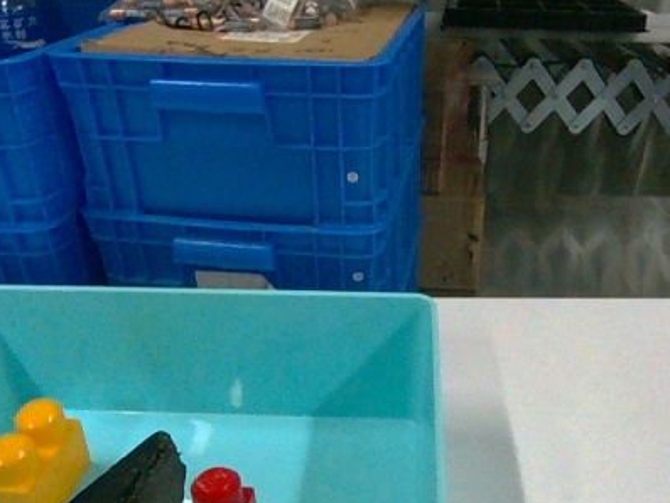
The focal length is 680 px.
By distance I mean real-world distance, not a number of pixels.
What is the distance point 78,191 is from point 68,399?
0.290 m

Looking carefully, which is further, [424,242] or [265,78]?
[424,242]

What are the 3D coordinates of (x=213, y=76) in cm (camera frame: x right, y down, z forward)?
(-10.8, -15.6, 62.7)

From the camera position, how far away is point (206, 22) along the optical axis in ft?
2.647

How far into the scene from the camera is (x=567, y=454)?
0.445 metres

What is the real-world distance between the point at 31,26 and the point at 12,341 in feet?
2.037

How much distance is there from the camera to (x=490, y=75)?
1.456 m

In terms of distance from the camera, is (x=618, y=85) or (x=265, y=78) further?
(x=618, y=85)

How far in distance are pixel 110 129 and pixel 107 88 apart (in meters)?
0.039

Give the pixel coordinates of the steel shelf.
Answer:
(606, 243)

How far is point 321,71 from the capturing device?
23.80 inches

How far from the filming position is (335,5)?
84.7 cm

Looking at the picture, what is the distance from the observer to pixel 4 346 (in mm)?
482

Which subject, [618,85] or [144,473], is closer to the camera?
[144,473]

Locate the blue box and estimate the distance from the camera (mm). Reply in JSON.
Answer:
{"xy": [355, 422], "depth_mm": 475}

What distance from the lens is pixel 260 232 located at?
682 millimetres

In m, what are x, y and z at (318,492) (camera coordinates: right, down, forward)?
(-0.011, 0.151, 0.421)

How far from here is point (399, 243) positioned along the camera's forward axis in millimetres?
807

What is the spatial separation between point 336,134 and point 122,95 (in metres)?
0.203
